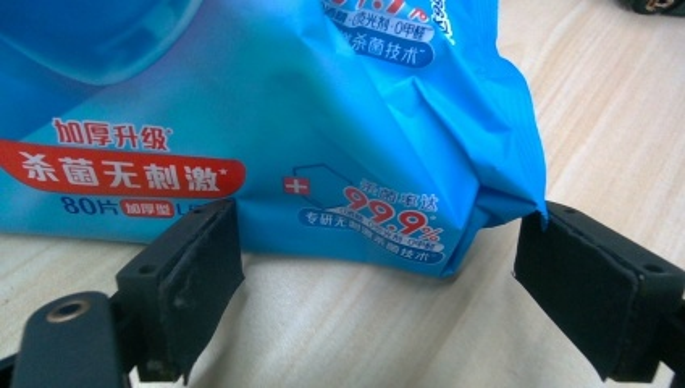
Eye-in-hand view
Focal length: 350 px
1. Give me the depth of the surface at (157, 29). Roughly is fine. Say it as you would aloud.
Sixty-six millimetres.
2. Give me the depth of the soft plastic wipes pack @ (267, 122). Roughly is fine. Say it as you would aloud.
Seventy-six millimetres.
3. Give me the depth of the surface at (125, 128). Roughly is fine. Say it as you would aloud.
Eighty-one millimetres.
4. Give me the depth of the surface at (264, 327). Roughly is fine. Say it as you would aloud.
One hundred two millimetres.
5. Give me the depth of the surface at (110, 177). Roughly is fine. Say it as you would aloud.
Eighty-nine millimetres.
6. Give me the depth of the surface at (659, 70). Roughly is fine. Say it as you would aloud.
One hundred seventy-nine millimetres.
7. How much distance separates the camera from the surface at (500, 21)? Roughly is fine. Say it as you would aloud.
One hundred eighty-six millimetres.
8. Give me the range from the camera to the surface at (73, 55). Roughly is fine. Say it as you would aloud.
Seventy millimetres.
